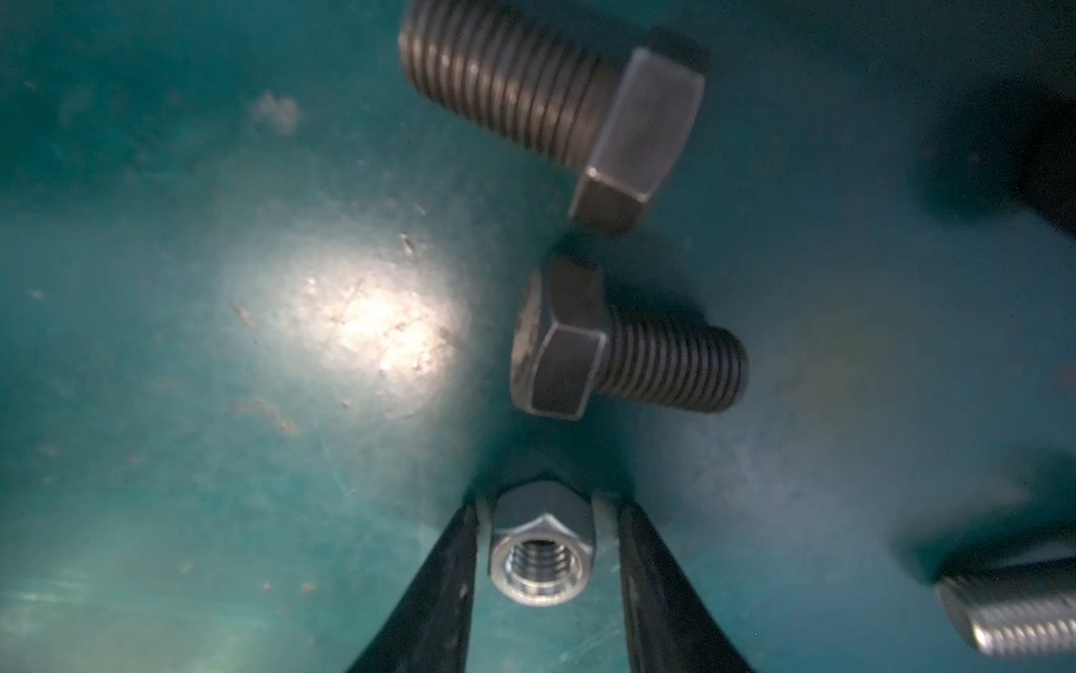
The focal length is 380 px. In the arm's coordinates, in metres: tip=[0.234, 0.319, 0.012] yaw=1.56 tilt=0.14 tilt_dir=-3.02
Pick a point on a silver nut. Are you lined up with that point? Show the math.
Silver nut: pixel (541, 559)
Going straight down, the gripper lands at: (555, 544)
Offset right in the image ~ -0.003 m
Offset up in the image ~ 0.000 m
Image right, in the arm's axes = (cos(yaw), sin(yaw)) = (cos(1.56), sin(1.56)) = (0.011, 1.000)
Image up, in the arm's axes = (-sin(yaw), cos(yaw)) = (-1.000, 0.011)
Move = offset right * image right + offset up * image up = -0.003 * (0.011, 1.000) + 0.000 * (-1.000, 0.011) = (0.000, -0.003) m
New position = tip + move = (0.234, 0.319) + (0.000, -0.003) = (0.234, 0.316) m
Distance to move = sqrt(0.000**2 + (-0.003)**2) = 0.003 m
Lined up (within 0.02 m)? 0.003 < 0.02, so yes
